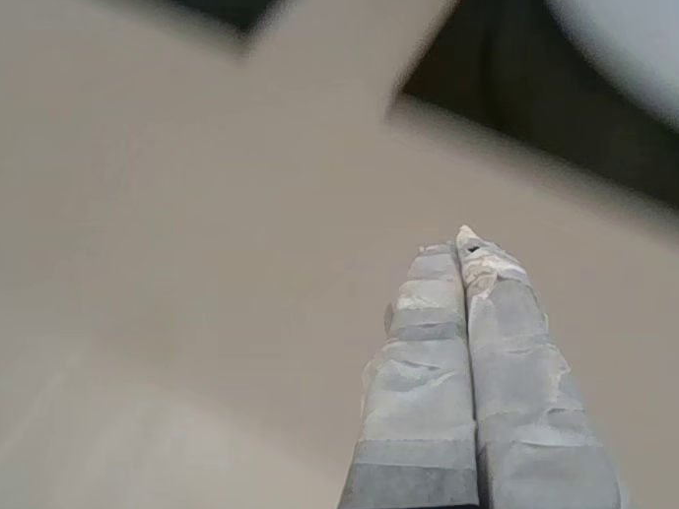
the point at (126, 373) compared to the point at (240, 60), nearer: point at (126, 373)
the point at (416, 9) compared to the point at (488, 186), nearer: point at (488, 186)
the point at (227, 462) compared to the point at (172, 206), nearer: point at (227, 462)
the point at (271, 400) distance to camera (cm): 25.3
